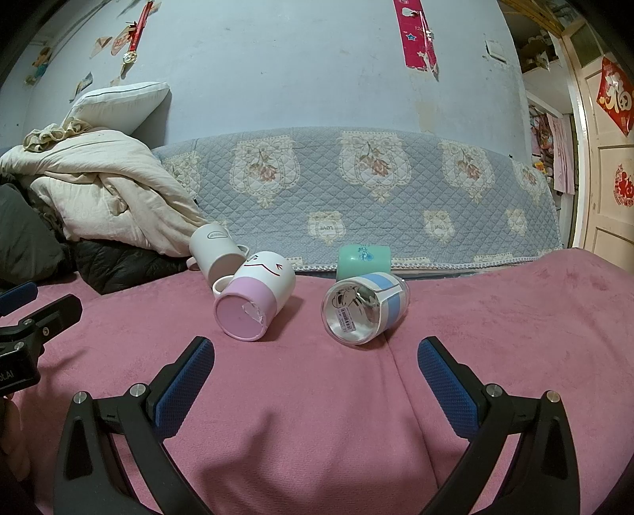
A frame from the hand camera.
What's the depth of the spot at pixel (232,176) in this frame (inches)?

Seen from the camera, the spot at pixel (232,176) lies at a depth of 23.5 in.

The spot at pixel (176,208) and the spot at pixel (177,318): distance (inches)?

In the real scene, the spot at pixel (176,208) and the spot at pixel (177,318) are separated by 11.1 in, point to point.

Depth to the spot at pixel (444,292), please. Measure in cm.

Looking through the camera, the spot at pixel (444,292) is about 39.2 cm away.

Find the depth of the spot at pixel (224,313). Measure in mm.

Along the camera's viewing axis, the spot at pixel (224,313) is 246 mm out.

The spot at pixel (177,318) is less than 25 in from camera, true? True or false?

True.

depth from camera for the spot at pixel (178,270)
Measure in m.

From where the picture was taken, the spot at pixel (178,270) is about 0.440 m away.

